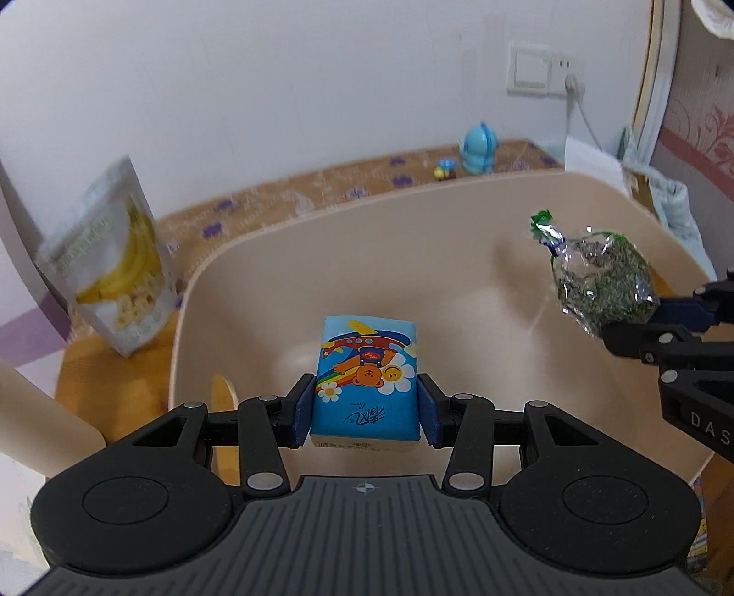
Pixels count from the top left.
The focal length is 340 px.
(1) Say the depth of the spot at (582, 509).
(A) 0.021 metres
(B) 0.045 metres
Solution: (B)
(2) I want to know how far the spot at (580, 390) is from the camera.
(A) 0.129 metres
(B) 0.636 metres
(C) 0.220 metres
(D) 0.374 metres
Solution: (C)
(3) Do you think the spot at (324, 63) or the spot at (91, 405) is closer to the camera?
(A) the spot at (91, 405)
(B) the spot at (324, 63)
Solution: (A)
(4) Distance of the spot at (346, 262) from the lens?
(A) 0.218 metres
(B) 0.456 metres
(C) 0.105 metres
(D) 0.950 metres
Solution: (A)
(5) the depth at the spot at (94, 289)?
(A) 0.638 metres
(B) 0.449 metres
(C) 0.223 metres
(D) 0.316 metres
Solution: (C)
